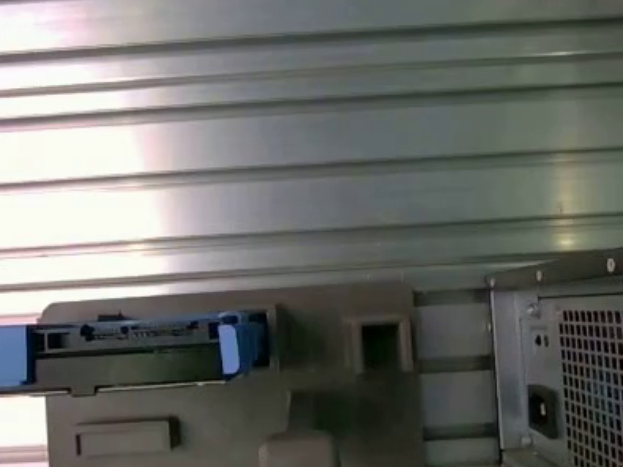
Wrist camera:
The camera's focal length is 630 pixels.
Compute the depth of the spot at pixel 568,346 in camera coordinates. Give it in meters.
I'd say 0.289 m.
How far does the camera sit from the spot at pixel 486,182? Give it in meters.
Estimated at 0.377 m.
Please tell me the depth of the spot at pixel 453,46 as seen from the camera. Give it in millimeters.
The depth is 387 mm.
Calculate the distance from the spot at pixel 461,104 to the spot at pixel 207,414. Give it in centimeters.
Estimated: 23.6 cm.
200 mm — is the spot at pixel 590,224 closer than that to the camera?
No.
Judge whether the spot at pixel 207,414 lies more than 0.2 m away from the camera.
Yes.
